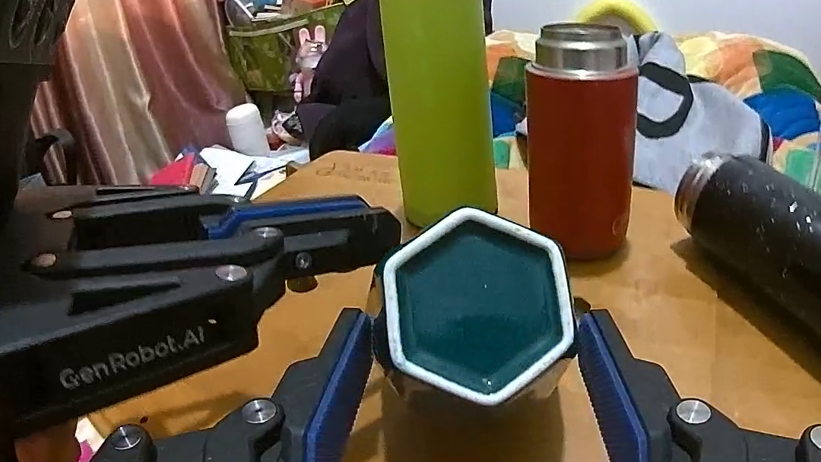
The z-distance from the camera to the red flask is 220 mm.
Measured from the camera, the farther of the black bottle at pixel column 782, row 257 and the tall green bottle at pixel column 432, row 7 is the tall green bottle.
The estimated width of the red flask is 57 mm.
